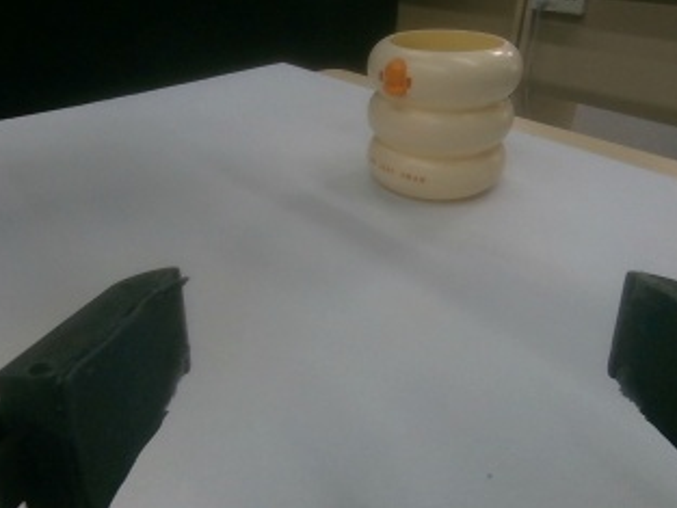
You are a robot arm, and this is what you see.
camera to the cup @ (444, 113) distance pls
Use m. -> roughly 0.293 meters
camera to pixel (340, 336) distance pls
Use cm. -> roughly 22.5 centimeters
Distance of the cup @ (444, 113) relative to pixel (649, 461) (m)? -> roughly 0.213 meters
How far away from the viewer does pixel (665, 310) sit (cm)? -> roughly 7.8 centimeters
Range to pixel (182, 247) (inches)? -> roughly 11.4 inches
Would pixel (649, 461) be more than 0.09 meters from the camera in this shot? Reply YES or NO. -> YES
